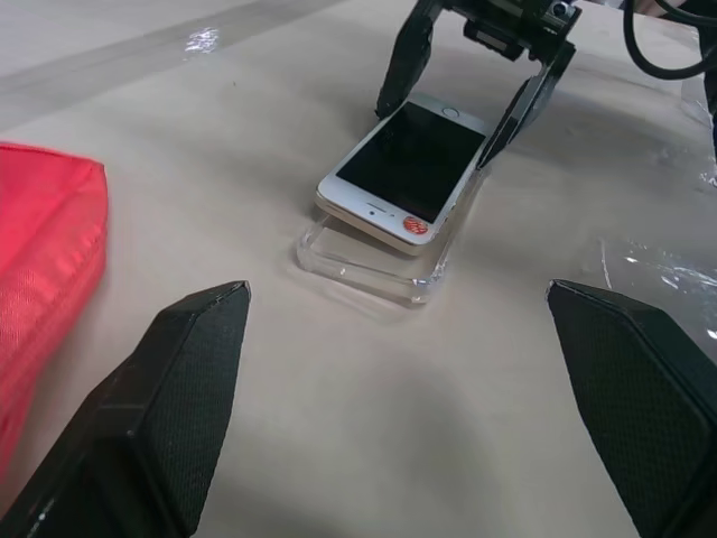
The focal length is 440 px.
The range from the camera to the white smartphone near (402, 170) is 21.2 centimeters.
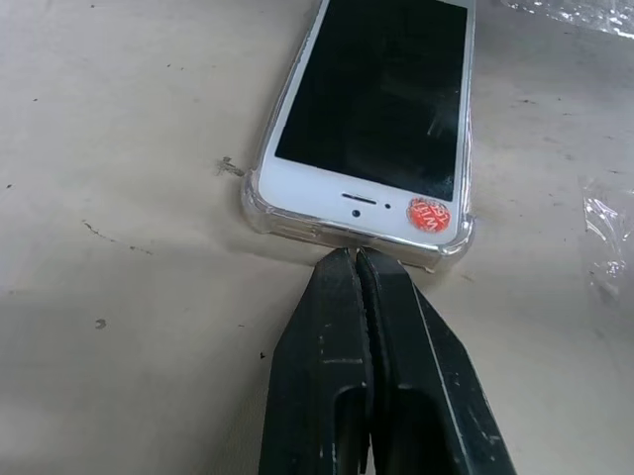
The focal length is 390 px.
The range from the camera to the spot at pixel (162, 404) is 7.5 centimeters.
